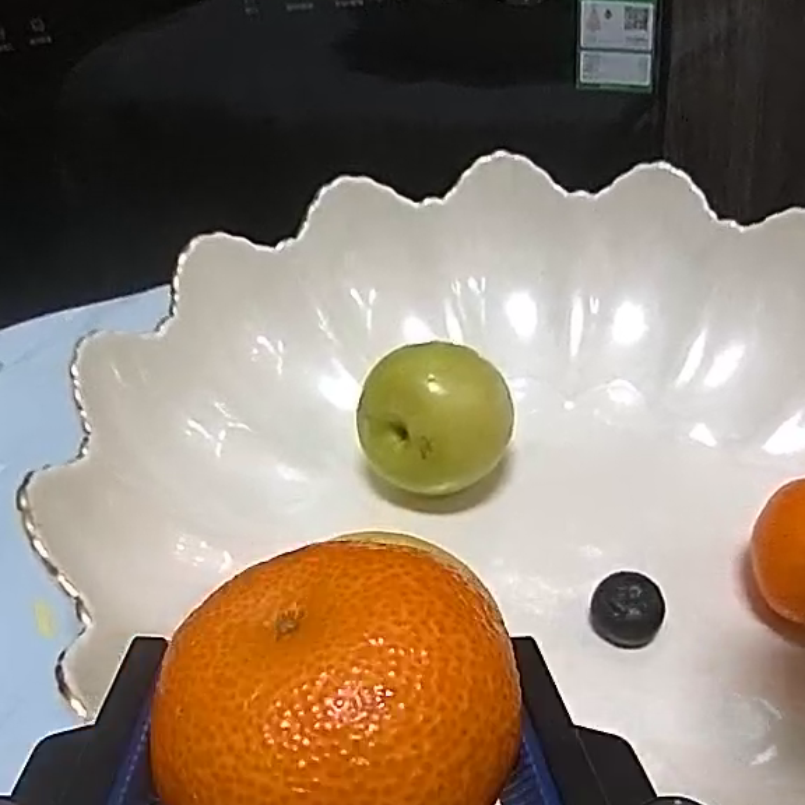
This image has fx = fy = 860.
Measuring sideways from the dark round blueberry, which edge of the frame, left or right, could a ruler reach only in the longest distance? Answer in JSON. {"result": "left"}
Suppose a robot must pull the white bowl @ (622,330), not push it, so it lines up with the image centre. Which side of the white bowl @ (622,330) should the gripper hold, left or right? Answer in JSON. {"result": "left"}
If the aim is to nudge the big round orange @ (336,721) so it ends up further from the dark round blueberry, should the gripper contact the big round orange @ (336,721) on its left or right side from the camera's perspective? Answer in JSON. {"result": "right"}
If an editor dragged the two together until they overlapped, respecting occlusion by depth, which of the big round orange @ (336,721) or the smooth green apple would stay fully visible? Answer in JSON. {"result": "the big round orange"}
